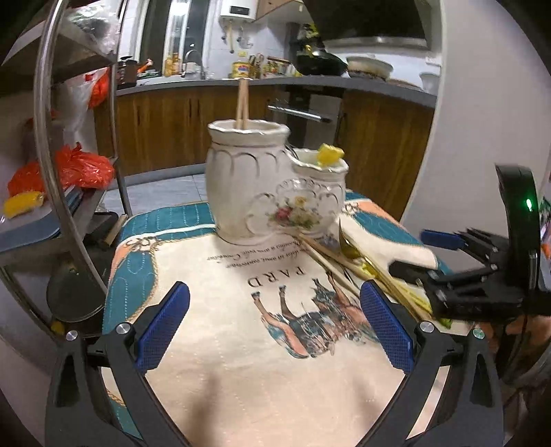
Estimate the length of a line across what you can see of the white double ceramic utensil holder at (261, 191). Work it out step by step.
Real size ~ 12.9 cm
Edge pixels: (276, 123), (276, 232)
Size in the image = 232 - 123 = 109 px
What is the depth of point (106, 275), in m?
0.473
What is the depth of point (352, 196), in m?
0.393
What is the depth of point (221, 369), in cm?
12.6
